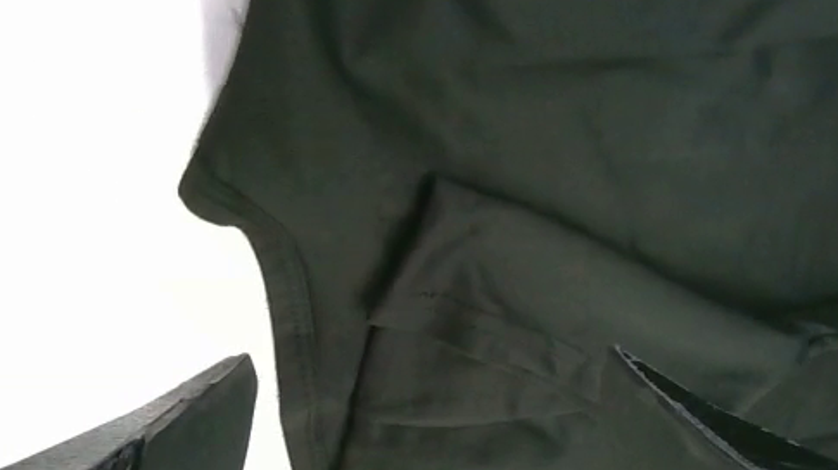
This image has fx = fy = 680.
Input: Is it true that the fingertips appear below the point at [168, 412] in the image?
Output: no
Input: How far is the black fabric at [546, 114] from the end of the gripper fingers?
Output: 4.2 in
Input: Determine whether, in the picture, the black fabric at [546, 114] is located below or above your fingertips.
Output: above
